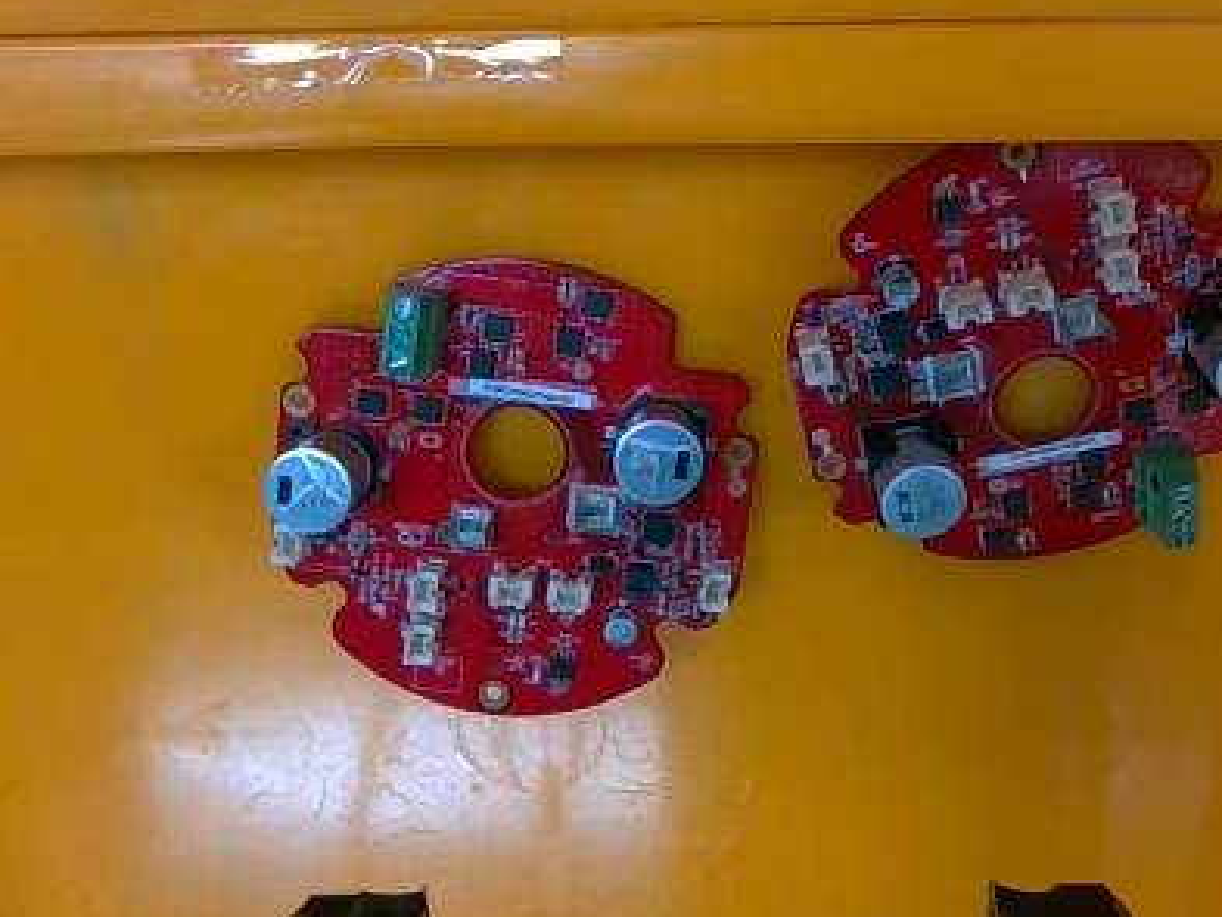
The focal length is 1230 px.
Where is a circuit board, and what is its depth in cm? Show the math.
Location: (433, 579)
Edges: (281, 457), (746, 519)
Apparent size = sqrt((746 - 281)^2 + (519 - 457)^2) = 469 px
Real size ≈ 8.7 cm
Depth = focal length * real size / apparent size = 1230 * 8.7 / 469 = 22.8 cm
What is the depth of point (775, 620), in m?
0.254
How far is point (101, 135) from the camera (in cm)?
15.9
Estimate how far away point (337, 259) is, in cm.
22.8
